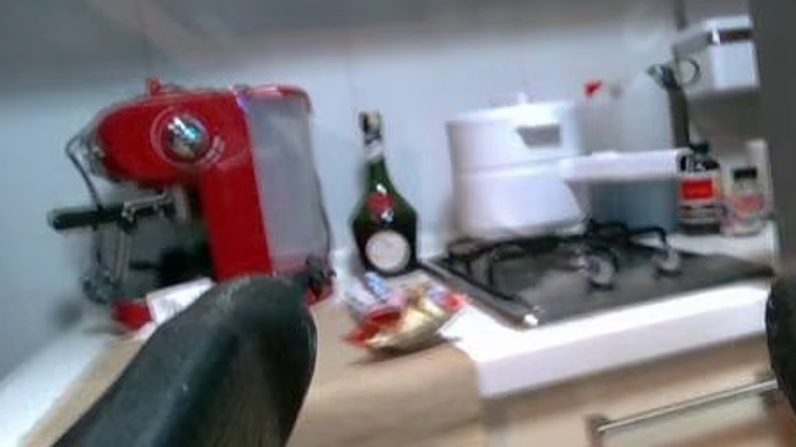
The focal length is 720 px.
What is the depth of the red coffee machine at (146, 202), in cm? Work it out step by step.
Actual size ≈ 32.5 cm
Edge pixels: (51, 217), (315, 177)
Size in pixels = √((315 − 51)² + (217 − 177)²) = 267 px
Distance = focal length × actual size / size in pixels = 720 × 32.5 / 267 = 87.6 cm
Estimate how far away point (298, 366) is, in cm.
9.6
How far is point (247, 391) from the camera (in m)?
0.077
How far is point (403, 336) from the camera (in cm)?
60.2
